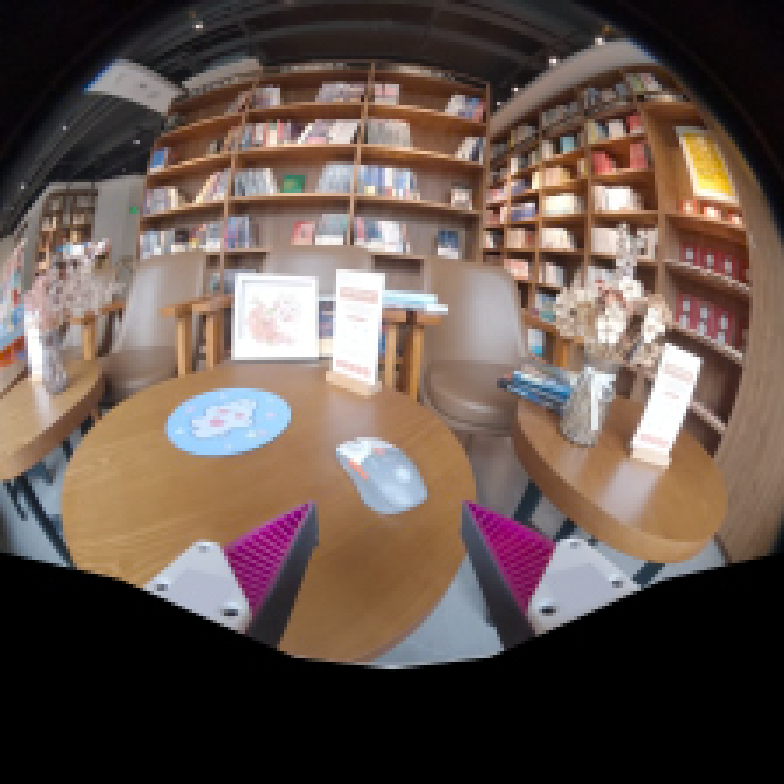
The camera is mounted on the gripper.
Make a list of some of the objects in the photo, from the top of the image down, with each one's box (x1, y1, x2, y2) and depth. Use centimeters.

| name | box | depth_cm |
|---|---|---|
| framed picture | [452, 182, 472, 210] | 175.7 |
| dried flower bouquet | [556, 224, 672, 368] | 32.2 |
| beige leather chair | [262, 245, 374, 294] | 109.0 |
| beige leather chair | [98, 252, 206, 406] | 92.4 |
| beige leather chair | [420, 259, 528, 438] | 118.5 |
| white sign with wooden base | [326, 270, 385, 396] | 51.1 |
| framed picture | [231, 273, 318, 360] | 94.5 |
| glass vase | [560, 354, 623, 448] | 43.6 |
| blue book | [511, 371, 574, 396] | 61.9 |
| blue round mouse pad | [168, 388, 290, 455] | 40.9 |
| gray computer mouse | [336, 438, 427, 514] | 30.2 |

